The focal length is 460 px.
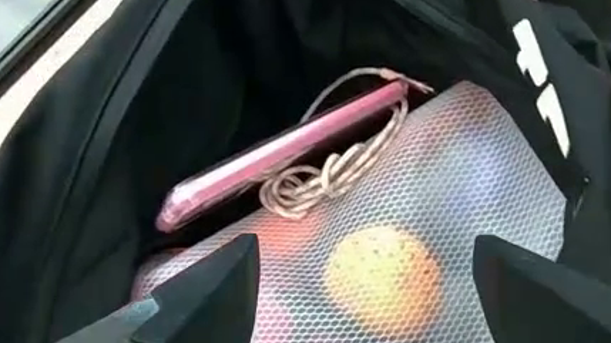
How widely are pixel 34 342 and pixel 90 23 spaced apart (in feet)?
1.192

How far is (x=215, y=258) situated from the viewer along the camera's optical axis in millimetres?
87

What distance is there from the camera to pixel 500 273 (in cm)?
8.9

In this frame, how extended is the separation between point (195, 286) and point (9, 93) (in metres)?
0.493

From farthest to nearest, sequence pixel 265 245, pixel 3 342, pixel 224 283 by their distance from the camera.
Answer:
pixel 265 245 > pixel 3 342 > pixel 224 283

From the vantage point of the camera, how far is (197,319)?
0.067 metres

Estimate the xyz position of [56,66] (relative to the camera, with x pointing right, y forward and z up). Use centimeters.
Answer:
(-24.6, 46.6, 10.4)

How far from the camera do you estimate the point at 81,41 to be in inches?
18.44

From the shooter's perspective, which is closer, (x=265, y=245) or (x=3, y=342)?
(x=3, y=342)

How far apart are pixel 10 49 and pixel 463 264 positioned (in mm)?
480

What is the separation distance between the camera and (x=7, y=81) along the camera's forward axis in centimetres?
47.3

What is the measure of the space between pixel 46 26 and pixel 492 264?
50.7 cm

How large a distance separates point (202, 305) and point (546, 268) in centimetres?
6.1

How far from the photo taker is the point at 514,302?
0.276 ft

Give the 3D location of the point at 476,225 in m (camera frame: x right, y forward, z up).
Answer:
(0.080, 0.212, -0.025)

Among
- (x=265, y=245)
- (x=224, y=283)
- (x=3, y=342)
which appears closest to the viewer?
(x=224, y=283)

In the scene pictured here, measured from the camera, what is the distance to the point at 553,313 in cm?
7.3

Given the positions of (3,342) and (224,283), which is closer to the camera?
(224,283)

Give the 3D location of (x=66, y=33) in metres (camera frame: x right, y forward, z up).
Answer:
(-0.242, 0.477, 0.140)

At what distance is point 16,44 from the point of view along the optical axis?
0.472 meters

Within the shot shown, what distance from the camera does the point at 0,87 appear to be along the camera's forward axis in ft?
1.549

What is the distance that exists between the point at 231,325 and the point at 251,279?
0.014 m
